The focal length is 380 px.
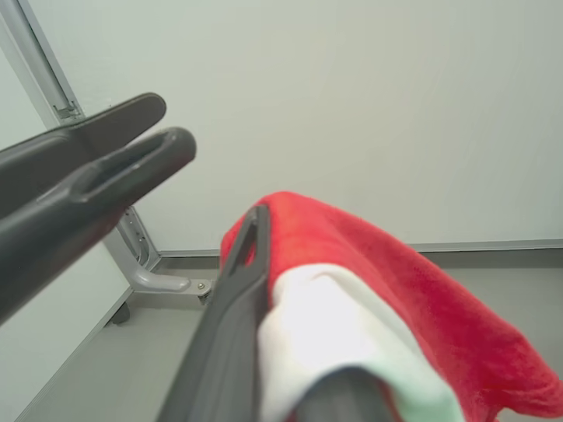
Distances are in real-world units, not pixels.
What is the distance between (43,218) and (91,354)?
2.932ft

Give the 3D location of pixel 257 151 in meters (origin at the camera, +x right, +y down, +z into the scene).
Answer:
(-0.048, -0.118, 0.748)

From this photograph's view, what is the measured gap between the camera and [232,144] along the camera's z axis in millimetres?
757

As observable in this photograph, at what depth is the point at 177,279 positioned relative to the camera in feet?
2.79

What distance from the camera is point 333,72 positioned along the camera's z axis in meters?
0.62

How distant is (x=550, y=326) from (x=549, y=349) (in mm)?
43

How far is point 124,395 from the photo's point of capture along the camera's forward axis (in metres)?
0.73

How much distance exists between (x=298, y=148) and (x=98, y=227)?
0.63 m

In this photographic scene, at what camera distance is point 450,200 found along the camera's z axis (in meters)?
0.69

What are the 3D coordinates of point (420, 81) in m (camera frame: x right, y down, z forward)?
(0.218, -0.202, 0.596)

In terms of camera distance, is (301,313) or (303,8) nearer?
(301,313)

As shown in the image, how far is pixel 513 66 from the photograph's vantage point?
1.800 ft

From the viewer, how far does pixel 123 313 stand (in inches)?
36.42

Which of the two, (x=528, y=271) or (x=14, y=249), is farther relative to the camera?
(x=528, y=271)

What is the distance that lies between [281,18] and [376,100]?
20.6cm

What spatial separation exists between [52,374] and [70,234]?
0.79 meters

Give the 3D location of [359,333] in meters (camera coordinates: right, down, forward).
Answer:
(0.013, 0.021, 0.068)

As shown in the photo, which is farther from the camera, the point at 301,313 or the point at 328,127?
the point at 328,127

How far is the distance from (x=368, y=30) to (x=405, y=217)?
1.134ft

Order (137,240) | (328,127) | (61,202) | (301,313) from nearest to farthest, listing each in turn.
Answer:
(301,313) → (61,202) → (328,127) → (137,240)

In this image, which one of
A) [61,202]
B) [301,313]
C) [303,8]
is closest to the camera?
[301,313]

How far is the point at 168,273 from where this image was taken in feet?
3.34

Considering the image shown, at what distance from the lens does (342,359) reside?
65 mm
